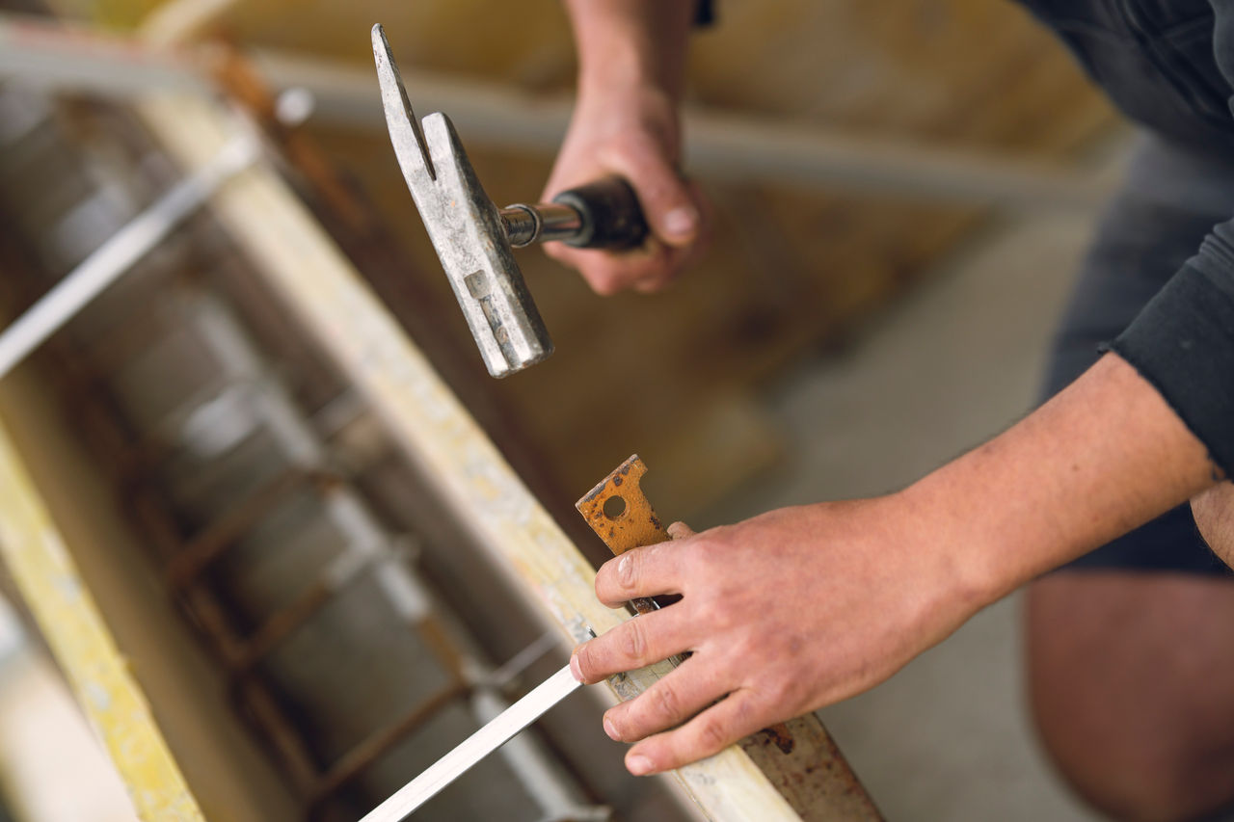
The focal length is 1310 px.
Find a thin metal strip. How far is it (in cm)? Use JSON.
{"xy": [474, 747], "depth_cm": 72.1}
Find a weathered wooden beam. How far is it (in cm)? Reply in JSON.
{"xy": [424, 416], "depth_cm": 87.4}
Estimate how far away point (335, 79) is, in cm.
117.2
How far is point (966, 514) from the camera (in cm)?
62.4
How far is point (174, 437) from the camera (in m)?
1.158
